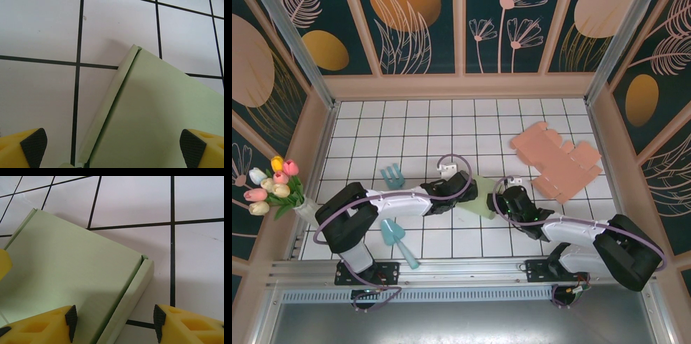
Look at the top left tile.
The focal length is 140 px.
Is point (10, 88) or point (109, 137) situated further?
point (10, 88)

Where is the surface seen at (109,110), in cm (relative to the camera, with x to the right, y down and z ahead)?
(-0.2, 1.9, 10.3)

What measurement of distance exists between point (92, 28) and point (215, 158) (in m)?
0.152

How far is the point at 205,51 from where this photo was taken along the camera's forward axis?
0.196m

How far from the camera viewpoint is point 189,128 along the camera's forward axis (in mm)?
116

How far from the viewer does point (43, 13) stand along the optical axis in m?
0.145

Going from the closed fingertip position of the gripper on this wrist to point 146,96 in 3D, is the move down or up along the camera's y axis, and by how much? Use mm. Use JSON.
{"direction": "up", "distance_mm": 24}

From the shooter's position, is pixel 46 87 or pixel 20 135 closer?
pixel 20 135

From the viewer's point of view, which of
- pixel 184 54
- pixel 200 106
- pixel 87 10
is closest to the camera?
pixel 200 106

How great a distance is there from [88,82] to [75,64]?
23 millimetres

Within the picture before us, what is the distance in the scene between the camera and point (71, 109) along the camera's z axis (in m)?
0.133

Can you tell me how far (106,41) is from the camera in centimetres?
15.8

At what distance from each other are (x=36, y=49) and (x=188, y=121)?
0.156 meters

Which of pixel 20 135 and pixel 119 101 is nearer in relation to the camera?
pixel 20 135

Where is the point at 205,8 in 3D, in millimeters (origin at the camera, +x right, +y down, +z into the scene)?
(148, -120, 214)

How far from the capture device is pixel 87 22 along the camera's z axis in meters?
0.156

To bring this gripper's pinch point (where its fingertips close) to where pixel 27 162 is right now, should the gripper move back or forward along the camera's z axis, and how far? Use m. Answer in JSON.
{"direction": "back", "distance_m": 0.019}

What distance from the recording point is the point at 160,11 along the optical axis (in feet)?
0.618

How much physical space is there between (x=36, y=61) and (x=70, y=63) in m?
0.032

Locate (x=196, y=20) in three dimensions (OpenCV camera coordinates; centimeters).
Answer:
(12.6, -9.5, 20.3)

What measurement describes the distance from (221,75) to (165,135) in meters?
0.152

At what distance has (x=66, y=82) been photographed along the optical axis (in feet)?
0.450

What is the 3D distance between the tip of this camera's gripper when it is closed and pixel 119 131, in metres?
0.008

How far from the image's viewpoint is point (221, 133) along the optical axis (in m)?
0.125

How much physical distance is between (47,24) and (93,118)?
4.26 inches

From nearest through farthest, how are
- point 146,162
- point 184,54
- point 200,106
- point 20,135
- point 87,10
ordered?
point 20,135, point 146,162, point 200,106, point 87,10, point 184,54

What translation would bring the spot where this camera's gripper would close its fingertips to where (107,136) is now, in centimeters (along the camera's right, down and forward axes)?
(-0.4, 0.3, 0.3)
